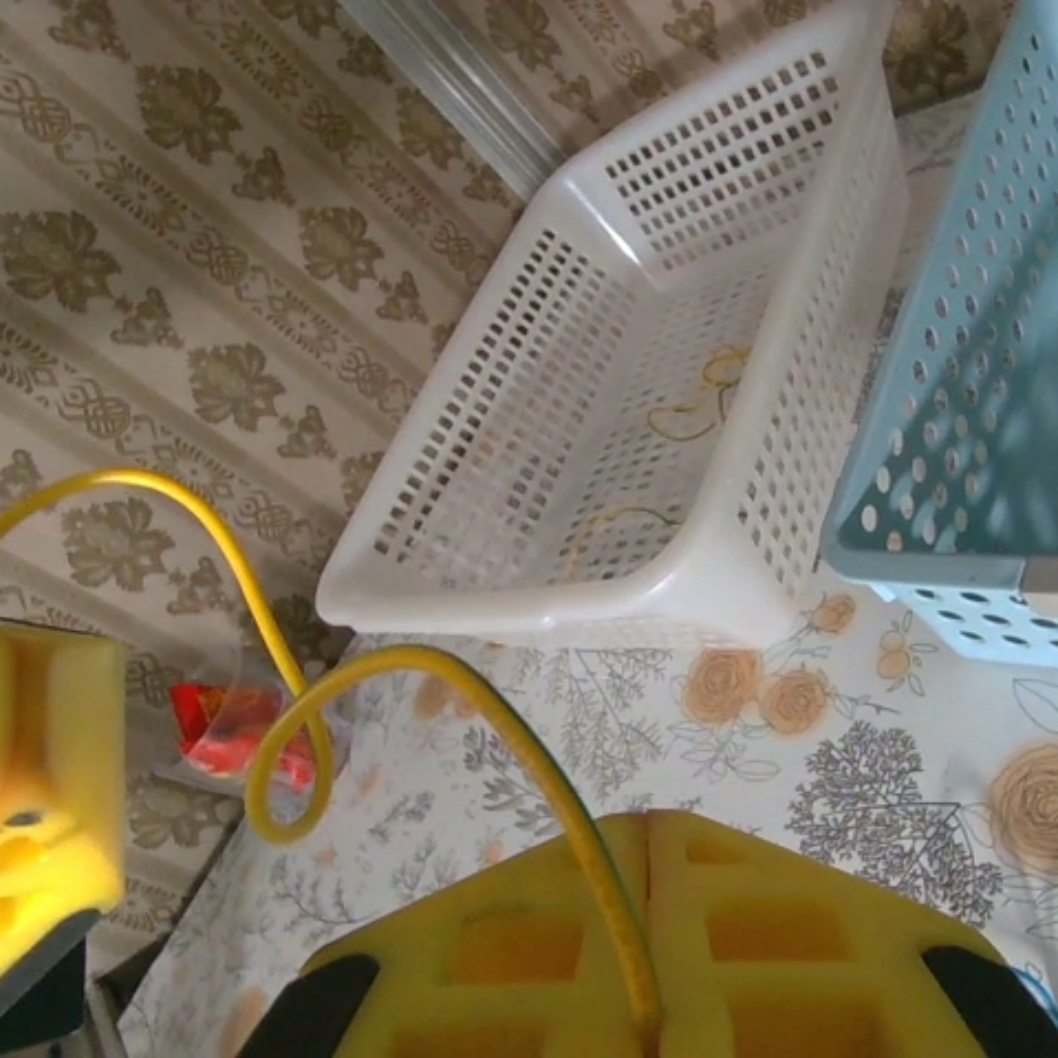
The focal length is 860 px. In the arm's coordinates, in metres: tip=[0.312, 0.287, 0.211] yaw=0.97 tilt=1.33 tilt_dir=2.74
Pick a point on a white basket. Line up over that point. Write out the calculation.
White basket: pixel (538, 508)
Spot straight below the gripper: right of the picture
Offset right in the picture ~ -0.206 m
Offset up in the picture ~ 0.350 m
Picture right, in the arm's axes = (cos(yaw), sin(yaw)) = (cos(0.97), sin(0.97)) = (0.565, 0.825)
Picture up, in the arm's axes = (-sin(yaw), cos(yaw)) = (-0.825, 0.565)
Move = offset right * picture right + offset up * picture up = -0.206 * (0.565, 0.825) + 0.350 * (-0.825, 0.565) = (-0.405, 0.028) m
New position = tip + move = (0.312, 0.287) + (-0.405, 0.028) = (-0.093, 0.315) m
Length of the move = sqrt((-0.405)**2 + 0.028**2) = 0.406 m
Lined up to begin with (within 0.02 m)? 0.406 >= 0.02, so no
